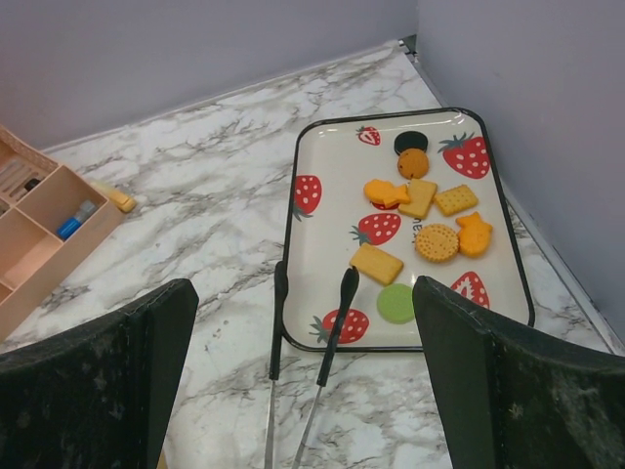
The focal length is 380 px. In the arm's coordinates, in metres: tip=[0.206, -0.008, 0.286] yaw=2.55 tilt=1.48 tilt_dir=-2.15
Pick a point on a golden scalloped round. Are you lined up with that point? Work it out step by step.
Golden scalloped round: at (437, 243)
Where the gripper would land, going straight down: (361, 416)
Error right in the picture: about 0.101 m
Error up in the picture: about 0.172 m
Picture right, in the arm's axes = (cos(yaw), sin(yaw)) = (cos(2.55), sin(2.55)) = (-0.830, 0.558)
Picture up, in the arm's axes = (-sin(yaw), cos(yaw)) = (-0.558, -0.830)
Move = error right * picture right + error up * picture up = 0.101 * (-0.830, 0.558) + 0.172 * (-0.558, -0.830) = (-0.180, -0.086) m
New position = tip + move = (0.206, -0.008) + (-0.180, -0.086) = (0.026, -0.094) m
Length of the move = sqrt((-0.180)^2 + (-0.086)^2) = 0.199 m
Lined up (within 0.02 m)? 0.199 >= 0.02, so no
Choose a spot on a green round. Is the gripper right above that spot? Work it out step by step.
Green round: at (395, 310)
Where the gripper would land, going straight down: (361, 416)
Error right in the picture: about 0.047 m
Error up in the picture: about 0.101 m
Picture right, in the arm's axes = (cos(yaw), sin(yaw)) = (cos(2.55), sin(2.55)) = (-0.830, 0.558)
Picture up, in the arm's axes = (-sin(yaw), cos(yaw)) = (-0.558, -0.830)
Move = error right * picture right + error up * picture up = 0.047 * (-0.830, 0.558) + 0.101 * (-0.558, -0.830) = (-0.095, -0.058) m
New position = tip + move = (0.206, -0.008) + (-0.095, -0.058) = (0.111, -0.066) m
Length of the move = sqrt((-0.095)^2 + (-0.058)^2) = 0.111 m
Lined up (within 0.02 m)? 0.111 >= 0.02, so no
